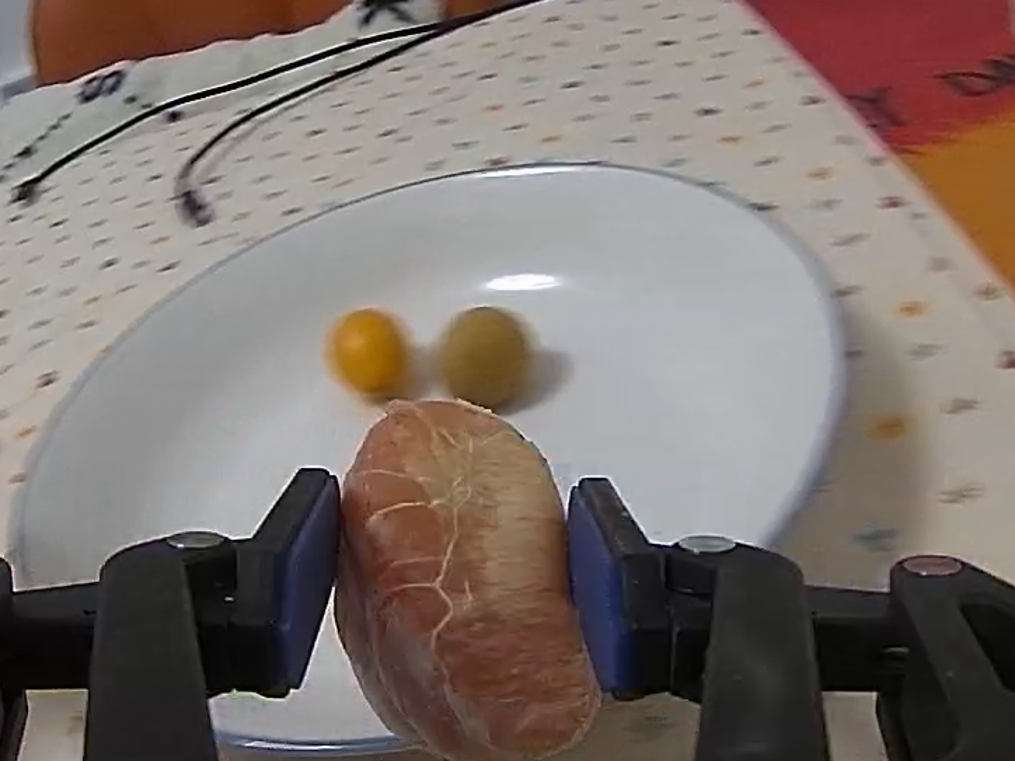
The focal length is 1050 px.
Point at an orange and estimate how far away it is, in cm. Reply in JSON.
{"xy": [363, 341], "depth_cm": 29.5}
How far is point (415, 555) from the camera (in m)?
0.120
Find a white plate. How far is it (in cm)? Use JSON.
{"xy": [691, 335], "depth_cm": 26.8}
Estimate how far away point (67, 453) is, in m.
0.267
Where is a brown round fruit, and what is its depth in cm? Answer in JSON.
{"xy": [488, 348], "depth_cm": 27.6}
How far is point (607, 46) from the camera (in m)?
0.508
